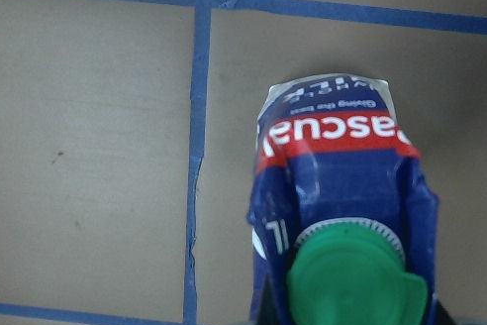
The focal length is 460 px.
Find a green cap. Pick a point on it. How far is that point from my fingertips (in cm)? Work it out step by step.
Where the fingertips would meet: pixel (342, 297), depth ≈ 16.0 cm
Green cap: pixel (353, 299), depth ≈ 11.5 cm
Forward = object depth - fingertip depth = 11.5 - 16.0 = -4.5 cm
Right of the fingertips ≈ -0.1 cm
Down from the fingertips ≈ -1.6 cm
Straight-line distance = √(forward² + right² + down²) = √((-4.5)² + (-0.1)² + (-1.6)²) = 4.8 cm
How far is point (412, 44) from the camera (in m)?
0.28
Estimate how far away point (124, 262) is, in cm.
33.1
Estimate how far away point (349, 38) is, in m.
0.28
